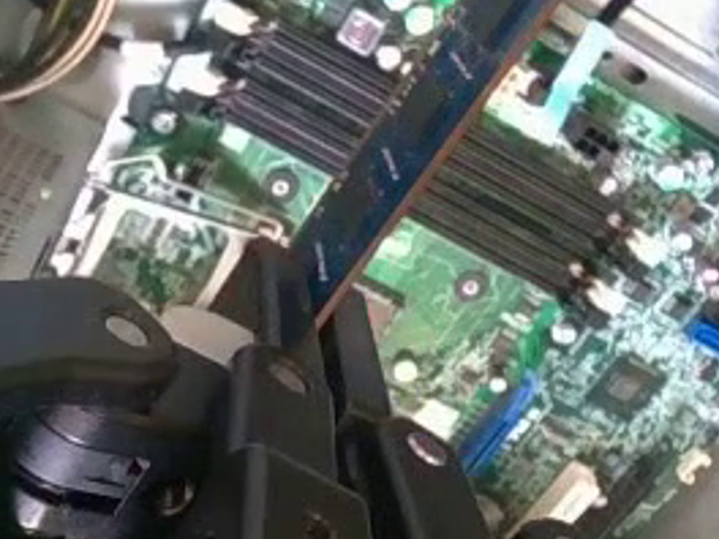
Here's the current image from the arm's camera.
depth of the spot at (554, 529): 12 centimetres
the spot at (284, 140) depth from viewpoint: 35 centimetres
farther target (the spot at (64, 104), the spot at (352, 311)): the spot at (64, 104)
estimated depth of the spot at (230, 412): 11 centimetres
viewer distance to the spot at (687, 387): 40 centimetres
